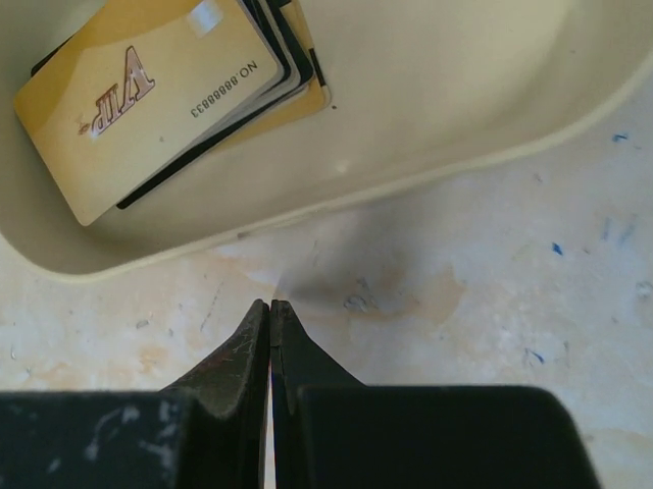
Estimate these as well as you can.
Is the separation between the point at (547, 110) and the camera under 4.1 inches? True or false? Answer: false
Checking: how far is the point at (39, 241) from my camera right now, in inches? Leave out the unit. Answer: 5
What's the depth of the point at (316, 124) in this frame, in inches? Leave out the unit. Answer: 6
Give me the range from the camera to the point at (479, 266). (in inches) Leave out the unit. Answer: 6
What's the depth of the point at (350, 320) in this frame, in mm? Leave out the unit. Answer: 154
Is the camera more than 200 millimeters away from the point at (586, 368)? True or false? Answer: false
